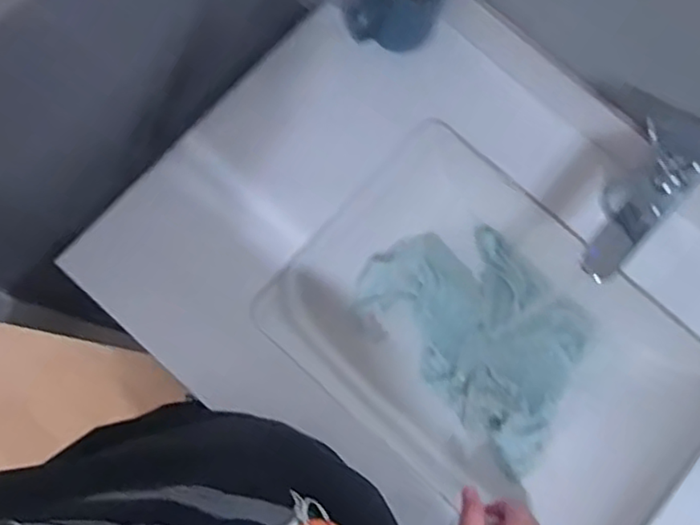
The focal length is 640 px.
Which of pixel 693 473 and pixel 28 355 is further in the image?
pixel 28 355

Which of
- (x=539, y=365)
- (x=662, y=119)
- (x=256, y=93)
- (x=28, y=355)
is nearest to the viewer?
(x=662, y=119)

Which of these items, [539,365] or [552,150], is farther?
[539,365]

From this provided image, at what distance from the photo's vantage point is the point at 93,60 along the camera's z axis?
1.859 feet

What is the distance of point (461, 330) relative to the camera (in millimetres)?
776

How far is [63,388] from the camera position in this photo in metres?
1.176

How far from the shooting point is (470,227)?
801 mm

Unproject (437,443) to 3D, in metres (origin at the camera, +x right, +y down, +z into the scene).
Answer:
(0.098, 0.203, 0.717)

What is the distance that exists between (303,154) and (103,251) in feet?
0.754

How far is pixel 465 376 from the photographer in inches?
29.80

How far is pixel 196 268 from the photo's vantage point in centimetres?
66.5

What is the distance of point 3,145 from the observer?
21.68 inches

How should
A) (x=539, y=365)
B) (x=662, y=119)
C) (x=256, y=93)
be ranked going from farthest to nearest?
(x=539, y=365)
(x=256, y=93)
(x=662, y=119)

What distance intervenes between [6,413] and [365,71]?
3.055 ft

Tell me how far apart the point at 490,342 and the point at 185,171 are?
1.334 feet

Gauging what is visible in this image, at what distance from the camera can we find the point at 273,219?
0.682 metres

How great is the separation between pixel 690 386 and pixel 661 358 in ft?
0.145

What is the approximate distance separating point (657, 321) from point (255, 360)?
1.501 ft

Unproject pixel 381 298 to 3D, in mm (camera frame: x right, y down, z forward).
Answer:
(38, 43, 769)

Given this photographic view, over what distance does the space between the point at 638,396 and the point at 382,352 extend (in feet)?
0.954

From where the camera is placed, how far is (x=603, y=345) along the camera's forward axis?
2.489 ft

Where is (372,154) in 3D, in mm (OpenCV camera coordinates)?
(24, -118, 699)

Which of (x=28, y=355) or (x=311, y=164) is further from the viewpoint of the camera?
(x=28, y=355)
